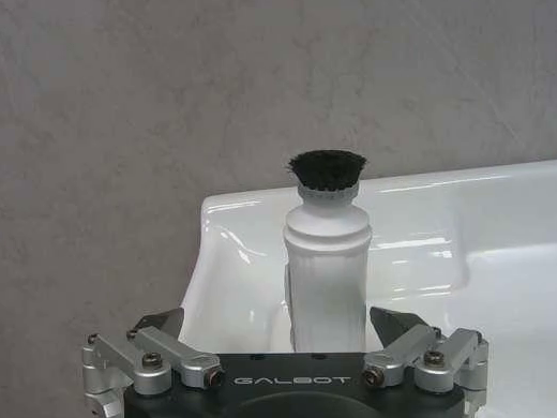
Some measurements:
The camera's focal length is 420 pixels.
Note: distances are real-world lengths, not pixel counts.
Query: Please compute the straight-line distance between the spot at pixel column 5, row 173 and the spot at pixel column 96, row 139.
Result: 10.0cm
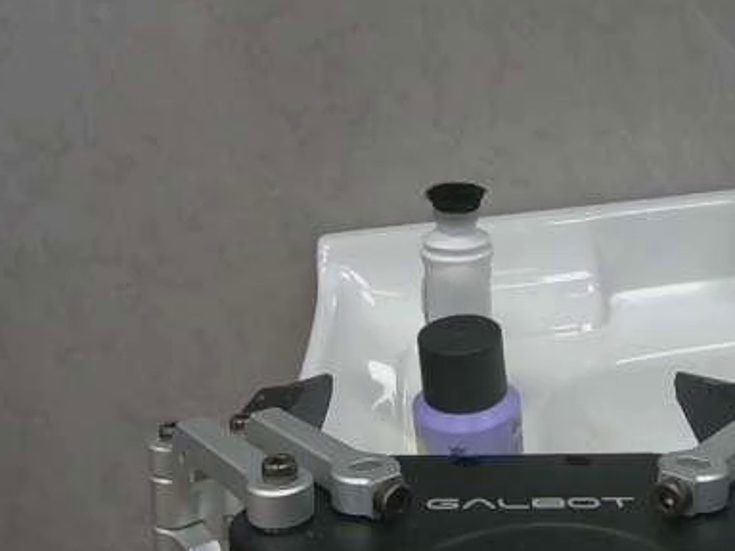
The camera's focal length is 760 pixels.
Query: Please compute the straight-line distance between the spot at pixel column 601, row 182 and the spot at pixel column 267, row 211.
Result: 26.8cm
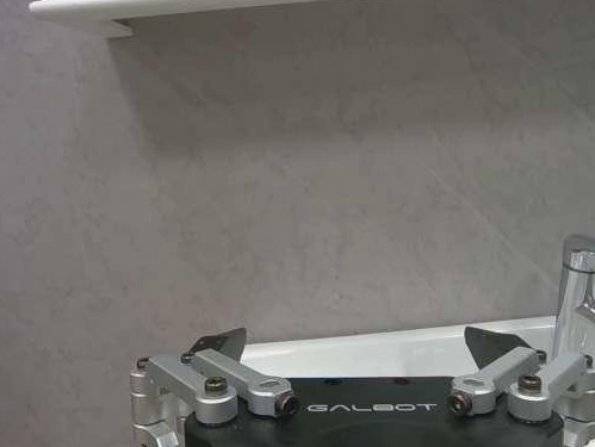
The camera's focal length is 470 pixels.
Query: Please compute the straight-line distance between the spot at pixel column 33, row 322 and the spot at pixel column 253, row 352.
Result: 27.4cm
